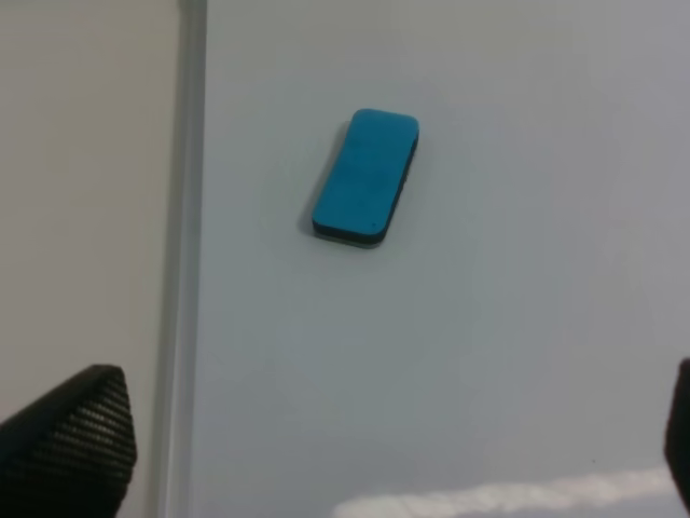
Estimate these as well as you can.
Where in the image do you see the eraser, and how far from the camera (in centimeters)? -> (367, 177), 40.7 centimeters
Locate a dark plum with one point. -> dark plum not visible
